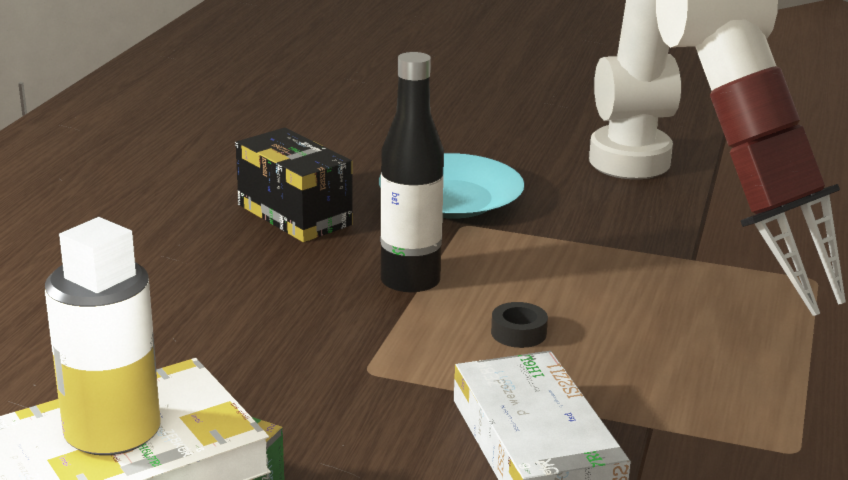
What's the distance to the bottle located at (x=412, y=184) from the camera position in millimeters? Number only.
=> 1256
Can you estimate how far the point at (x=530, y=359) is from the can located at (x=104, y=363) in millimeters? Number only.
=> 401
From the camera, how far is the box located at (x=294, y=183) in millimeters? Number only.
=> 1380
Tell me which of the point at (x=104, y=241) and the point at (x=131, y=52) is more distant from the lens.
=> point at (x=131, y=52)
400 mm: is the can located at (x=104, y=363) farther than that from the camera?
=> Yes
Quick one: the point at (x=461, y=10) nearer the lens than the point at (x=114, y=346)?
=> No
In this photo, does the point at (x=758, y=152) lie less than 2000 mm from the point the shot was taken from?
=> Yes
